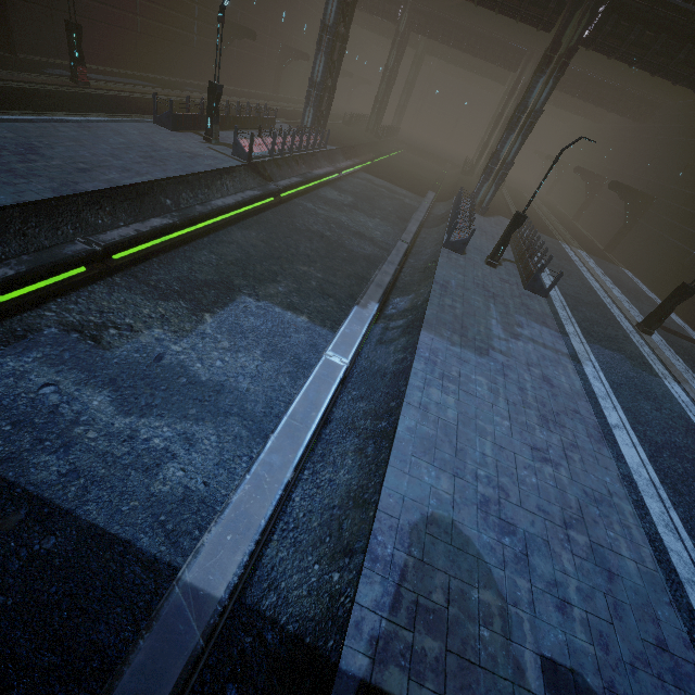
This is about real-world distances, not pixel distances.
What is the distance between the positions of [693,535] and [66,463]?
1138cm

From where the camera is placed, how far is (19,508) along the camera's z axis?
15.4 feet

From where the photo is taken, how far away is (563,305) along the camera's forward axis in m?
15.3

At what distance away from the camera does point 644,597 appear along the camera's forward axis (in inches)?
214

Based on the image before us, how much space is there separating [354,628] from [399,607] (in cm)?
63

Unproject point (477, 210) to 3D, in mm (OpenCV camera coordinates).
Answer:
(9791, -10365, 26219)

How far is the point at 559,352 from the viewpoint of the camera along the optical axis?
11.4 meters

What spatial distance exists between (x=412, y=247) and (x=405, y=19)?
33341mm

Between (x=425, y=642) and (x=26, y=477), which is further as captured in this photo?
(x=26, y=477)

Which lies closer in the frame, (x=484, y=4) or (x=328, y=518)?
(x=328, y=518)

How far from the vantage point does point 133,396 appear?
21.4 ft

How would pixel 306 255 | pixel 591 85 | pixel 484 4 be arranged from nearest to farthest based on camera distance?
pixel 306 255 < pixel 484 4 < pixel 591 85

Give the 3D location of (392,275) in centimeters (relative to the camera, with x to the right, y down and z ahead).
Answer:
(166, -266, 1280)

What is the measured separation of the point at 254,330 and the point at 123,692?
6881 millimetres

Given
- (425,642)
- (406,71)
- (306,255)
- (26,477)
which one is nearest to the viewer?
(425,642)

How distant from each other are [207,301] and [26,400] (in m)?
4.45

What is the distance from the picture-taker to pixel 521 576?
16.6 feet

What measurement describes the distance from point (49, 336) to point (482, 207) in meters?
25.4

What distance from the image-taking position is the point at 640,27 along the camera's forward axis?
58.6ft

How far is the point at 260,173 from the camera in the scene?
17.5 metres

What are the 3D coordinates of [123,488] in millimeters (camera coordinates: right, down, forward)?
(-3418, 2144, 5297)

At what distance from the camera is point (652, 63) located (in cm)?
1894

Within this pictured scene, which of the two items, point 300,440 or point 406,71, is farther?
point 406,71
